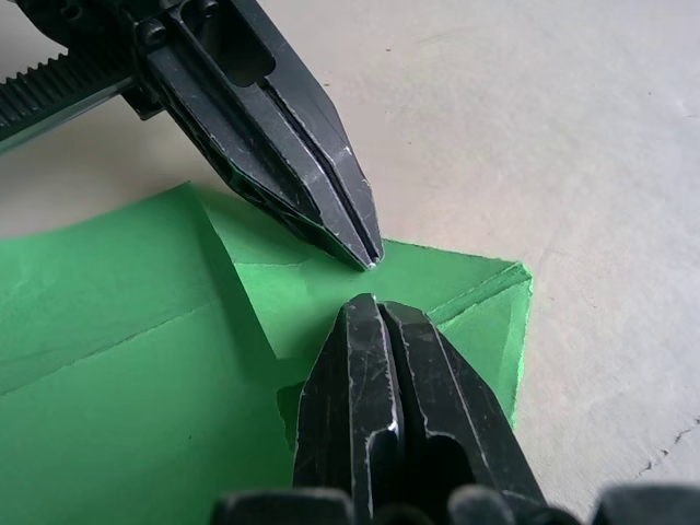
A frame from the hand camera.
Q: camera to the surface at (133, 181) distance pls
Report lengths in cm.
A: ~13.6 cm.
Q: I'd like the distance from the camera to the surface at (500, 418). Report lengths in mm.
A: ~64 mm.
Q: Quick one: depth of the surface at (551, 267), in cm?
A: ~11.1 cm.
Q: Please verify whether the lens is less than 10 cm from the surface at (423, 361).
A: Yes.
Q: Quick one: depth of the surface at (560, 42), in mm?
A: ~162 mm.
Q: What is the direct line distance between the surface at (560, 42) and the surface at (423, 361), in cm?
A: ~15.2 cm.
